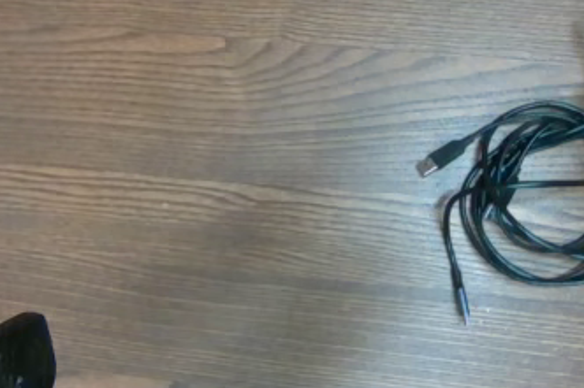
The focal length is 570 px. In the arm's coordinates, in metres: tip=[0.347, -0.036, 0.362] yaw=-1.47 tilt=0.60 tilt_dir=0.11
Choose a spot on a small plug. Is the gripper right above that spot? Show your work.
Small plug: at (449, 153)
Spot straight below the gripper: (342, 258)
Error right in the picture ≈ 0.087 m
Error up in the picture ≈ 0.085 m
Picture right, in the arm's axes = (cos(yaw), sin(yaw)) = (cos(-1.47), sin(-1.47)) = (0.101, -0.995)
Picture up, in the arm's axes = (-sin(yaw), cos(yaw)) = (0.995, 0.101)
Move = error right × picture right + error up × picture up = 0.087 × (0.101, -0.995) + 0.085 × (0.995, 0.101) = (0.093, -0.078) m
New position = tip + move = (0.347, -0.036) + (0.093, -0.078) = (0.440, -0.114) m
Distance to move = √(0.093² + (-0.078)²) = 0.121 m
Lined up (within 0.02 m)? 0.121 ≥ 0.02, so no
